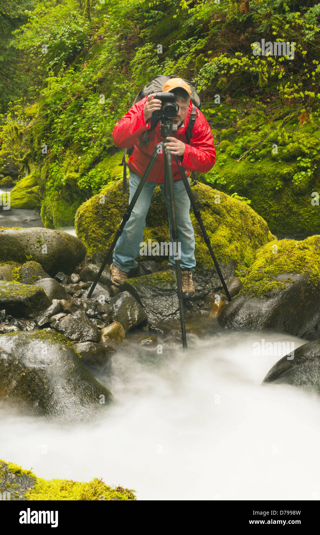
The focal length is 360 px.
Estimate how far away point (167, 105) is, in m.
3.35
